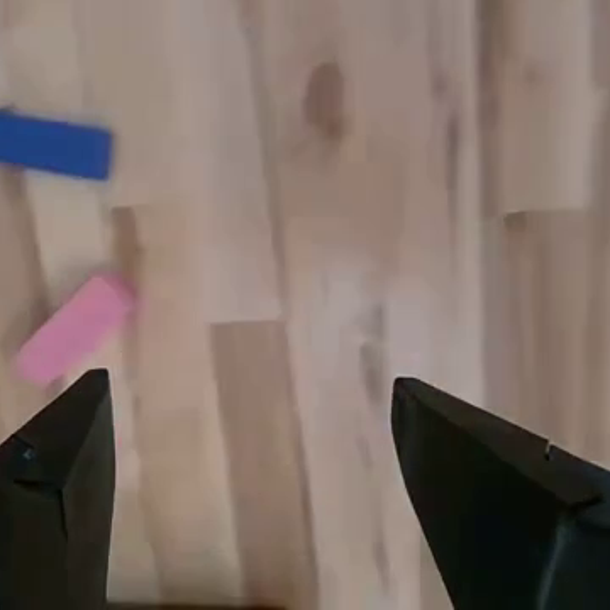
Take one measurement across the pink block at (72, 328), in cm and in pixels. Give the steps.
True size ≈ 2.7 cm
Endpoints: (56, 312), (93, 349)
Size in pixels = √((93 − 56)² + (349 − 312)²) = 52 px
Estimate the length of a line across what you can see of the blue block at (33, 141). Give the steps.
True size ≈ 2.2 cm
Endpoints: (29, 166), (37, 120)
Size in pixels = √((37 − 29)² + (166 − 120)²) = 47 px
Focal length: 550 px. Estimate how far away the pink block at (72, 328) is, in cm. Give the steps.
Distance = focal length × true size / size in pixels = 550 × 2.7 / 52 = 28.6 cm
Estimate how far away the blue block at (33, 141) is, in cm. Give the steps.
Distance = focal length × true size / size in pixels = 550 × 2.2 / 47 = 25.7 cm
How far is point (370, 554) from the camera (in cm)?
29.5
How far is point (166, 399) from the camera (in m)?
0.298
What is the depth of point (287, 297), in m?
0.272
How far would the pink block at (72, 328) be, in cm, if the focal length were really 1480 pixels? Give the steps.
Distance = focal length × true size / size in pixels = 1480 × 2.7 / 52 = 76.8 cm
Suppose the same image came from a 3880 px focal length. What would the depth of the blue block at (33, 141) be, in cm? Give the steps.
Distance = focal length × true size / size in pixels = 3880 × 2.2 / 47 = 181.6 cm
